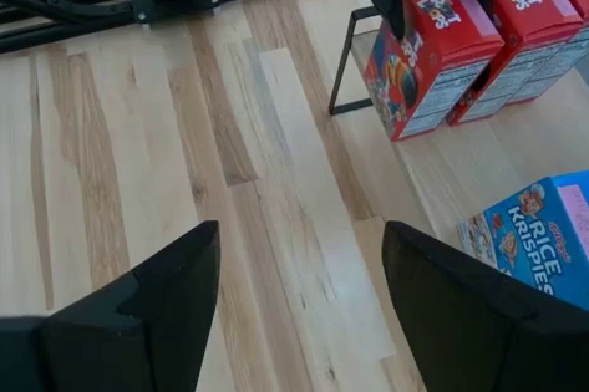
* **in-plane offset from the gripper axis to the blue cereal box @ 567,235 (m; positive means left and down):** [-0.149, 0.051]
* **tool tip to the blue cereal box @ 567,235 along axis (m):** 0.090
